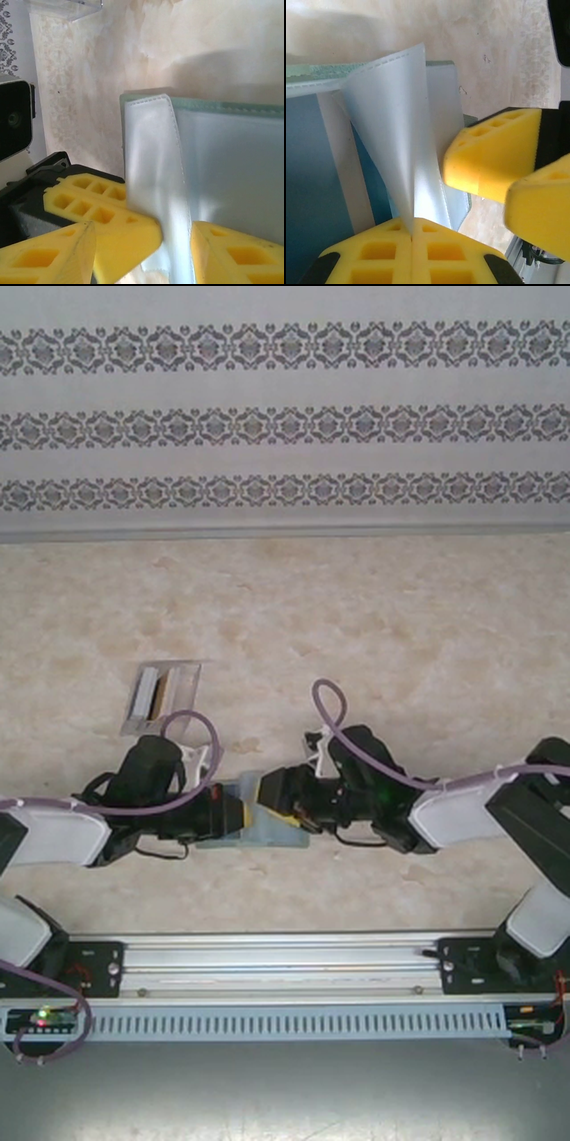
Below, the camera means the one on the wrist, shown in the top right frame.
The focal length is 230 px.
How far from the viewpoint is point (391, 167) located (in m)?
0.075

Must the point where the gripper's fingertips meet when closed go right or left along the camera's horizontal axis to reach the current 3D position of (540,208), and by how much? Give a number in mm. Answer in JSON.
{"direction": "right", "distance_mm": 38}

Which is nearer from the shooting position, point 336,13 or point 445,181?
point 336,13

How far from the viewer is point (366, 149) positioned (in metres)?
0.078

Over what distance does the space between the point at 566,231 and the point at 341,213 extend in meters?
0.068

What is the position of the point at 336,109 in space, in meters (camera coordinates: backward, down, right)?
(-0.074, -0.011, -0.030)

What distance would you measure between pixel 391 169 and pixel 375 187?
0.016 m

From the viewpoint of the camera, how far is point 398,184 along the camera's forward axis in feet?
0.250

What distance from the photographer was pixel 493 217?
0.769ft

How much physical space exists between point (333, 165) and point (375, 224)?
0.030 metres

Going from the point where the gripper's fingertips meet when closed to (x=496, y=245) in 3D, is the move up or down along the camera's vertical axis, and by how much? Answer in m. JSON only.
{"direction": "down", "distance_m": 0.074}

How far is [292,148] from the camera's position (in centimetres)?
6.4

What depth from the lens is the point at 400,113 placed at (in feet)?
0.246

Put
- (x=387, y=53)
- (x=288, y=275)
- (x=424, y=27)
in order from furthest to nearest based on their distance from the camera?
(x=424, y=27)
(x=387, y=53)
(x=288, y=275)

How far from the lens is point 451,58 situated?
153 mm

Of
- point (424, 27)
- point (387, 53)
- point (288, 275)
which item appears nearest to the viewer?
point (288, 275)

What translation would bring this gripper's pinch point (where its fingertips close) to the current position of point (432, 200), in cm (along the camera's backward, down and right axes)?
(-0.9, -1.0, 0.8)

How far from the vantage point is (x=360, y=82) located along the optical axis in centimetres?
7.0

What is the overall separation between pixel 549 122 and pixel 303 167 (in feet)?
0.413

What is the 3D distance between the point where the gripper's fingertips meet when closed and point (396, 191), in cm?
2.6

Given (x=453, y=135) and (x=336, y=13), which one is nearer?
(x=336, y=13)

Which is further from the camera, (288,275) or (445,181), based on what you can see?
(445,181)

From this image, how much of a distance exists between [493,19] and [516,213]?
0.619ft

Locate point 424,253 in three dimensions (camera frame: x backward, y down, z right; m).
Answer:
(-0.064, 0.031, -0.001)

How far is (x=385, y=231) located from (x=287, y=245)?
0.029 metres

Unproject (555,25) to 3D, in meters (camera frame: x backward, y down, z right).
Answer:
(-0.133, -0.064, 0.070)

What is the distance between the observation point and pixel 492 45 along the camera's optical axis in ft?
0.680
